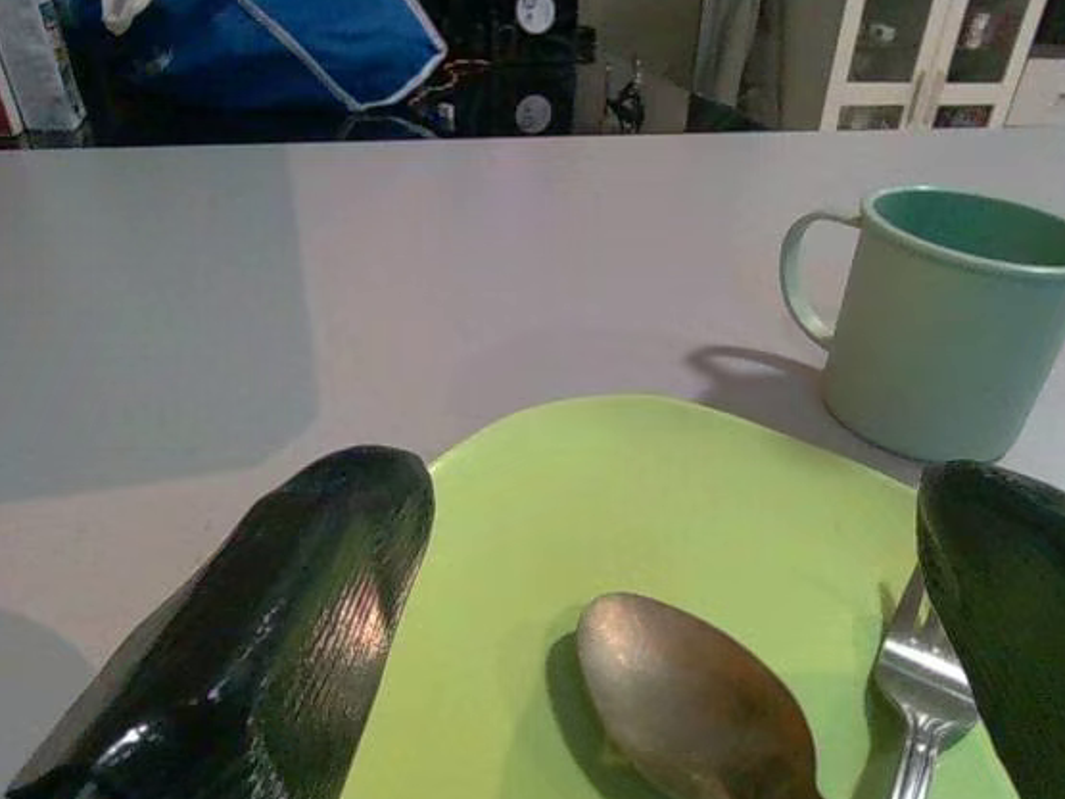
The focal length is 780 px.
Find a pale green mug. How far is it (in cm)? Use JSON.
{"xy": [966, 287], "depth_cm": 25.2}
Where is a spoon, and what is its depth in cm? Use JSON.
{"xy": [710, 728], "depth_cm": 17.2}
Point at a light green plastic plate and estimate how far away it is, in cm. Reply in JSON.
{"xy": [672, 500], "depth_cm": 24.3}
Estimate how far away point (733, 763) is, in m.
0.166
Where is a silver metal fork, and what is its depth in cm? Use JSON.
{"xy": [920, 677], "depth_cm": 19.2}
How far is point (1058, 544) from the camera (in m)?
0.075
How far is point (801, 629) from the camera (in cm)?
20.8
